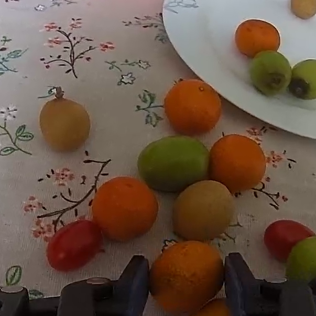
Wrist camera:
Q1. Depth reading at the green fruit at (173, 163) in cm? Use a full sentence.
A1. The depth at the green fruit at (173, 163) is 18.9 cm.

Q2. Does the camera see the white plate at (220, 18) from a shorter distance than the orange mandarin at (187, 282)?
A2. no

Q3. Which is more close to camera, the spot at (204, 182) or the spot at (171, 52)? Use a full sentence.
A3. Out of the spot at (204, 182) and the spot at (171, 52), closest to the camera is the spot at (204, 182).

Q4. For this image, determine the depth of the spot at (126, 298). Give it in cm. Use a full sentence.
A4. Looking through the camera, the spot at (126, 298) is about 10.6 cm away.

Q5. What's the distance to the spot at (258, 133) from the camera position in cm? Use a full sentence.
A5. The depth at the spot at (258, 133) is 23.6 cm.

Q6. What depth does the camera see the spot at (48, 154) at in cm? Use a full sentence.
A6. In camera coordinates, the spot at (48, 154) has a depth of 20.4 cm.

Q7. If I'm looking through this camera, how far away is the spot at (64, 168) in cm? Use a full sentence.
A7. The distance between the lens and the spot at (64, 168) is 20.1 cm.

